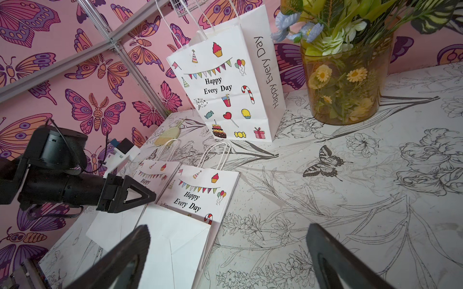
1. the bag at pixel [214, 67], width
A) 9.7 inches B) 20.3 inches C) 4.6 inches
A) 9.7 inches
